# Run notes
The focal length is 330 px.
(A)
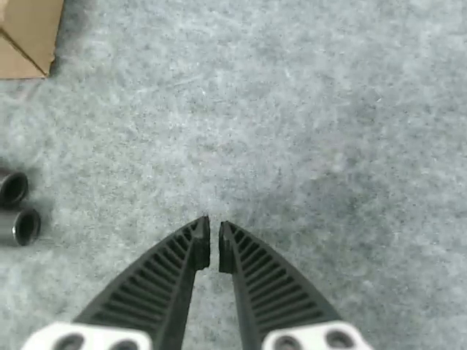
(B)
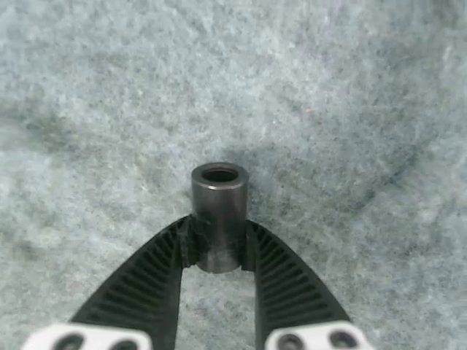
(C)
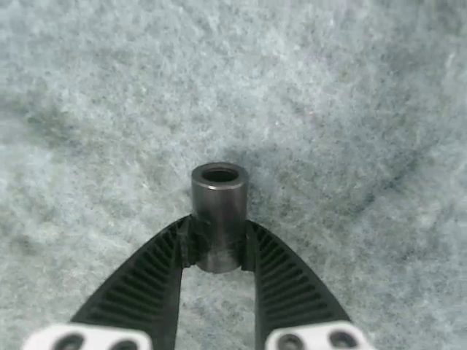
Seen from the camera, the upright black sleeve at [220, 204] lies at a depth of 105 millimeters.
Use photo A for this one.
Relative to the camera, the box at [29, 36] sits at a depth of 166 millimeters.
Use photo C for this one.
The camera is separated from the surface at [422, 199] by 133 millimeters.
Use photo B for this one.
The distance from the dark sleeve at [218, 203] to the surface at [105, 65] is 65 millimeters.
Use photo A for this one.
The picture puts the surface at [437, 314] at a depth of 142 millimeters.
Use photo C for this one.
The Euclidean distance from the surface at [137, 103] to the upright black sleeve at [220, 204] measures 49 millimeters.
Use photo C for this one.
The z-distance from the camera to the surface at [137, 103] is 120 millimeters.
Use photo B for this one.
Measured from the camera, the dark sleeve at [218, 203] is 105 millimeters away.
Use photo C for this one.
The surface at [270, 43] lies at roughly 120 millimeters from the camera.
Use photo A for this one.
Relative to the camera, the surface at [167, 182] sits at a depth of 166 millimeters.
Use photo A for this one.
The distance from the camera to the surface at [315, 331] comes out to 75 millimeters.
